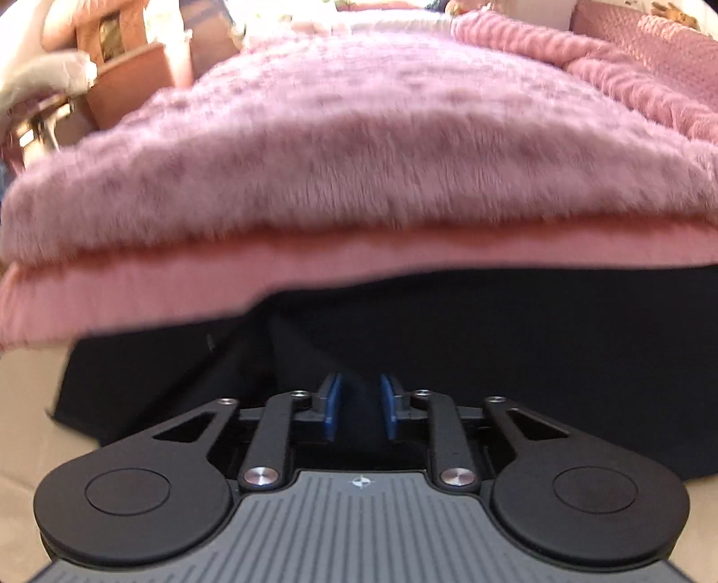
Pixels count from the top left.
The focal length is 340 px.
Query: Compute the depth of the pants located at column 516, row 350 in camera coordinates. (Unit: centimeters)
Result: It's about 20.1 cm away.
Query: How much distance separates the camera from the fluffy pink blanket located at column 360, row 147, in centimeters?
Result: The fluffy pink blanket located at column 360, row 147 sits about 24.8 cm away.
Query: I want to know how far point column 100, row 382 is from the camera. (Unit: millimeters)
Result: I'd say 211 mm.
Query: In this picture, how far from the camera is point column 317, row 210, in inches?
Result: Its depth is about 10.5 in.
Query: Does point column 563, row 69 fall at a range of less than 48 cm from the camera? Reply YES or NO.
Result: NO.
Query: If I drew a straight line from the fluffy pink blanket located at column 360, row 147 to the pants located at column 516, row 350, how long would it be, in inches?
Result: My estimate is 7.5 in.
